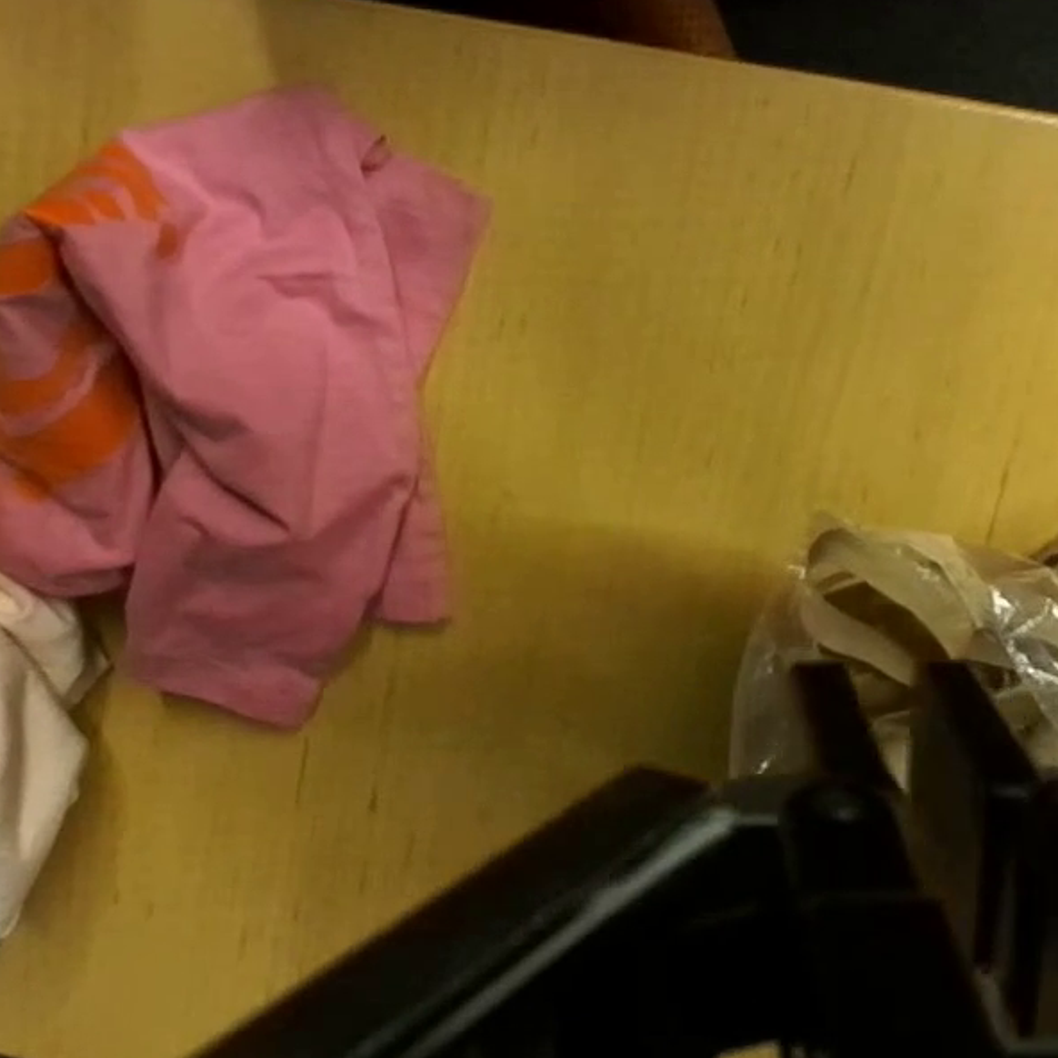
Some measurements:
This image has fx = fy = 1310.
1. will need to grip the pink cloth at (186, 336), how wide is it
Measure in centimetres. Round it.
17 centimetres
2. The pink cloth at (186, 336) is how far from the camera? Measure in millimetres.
422 millimetres.
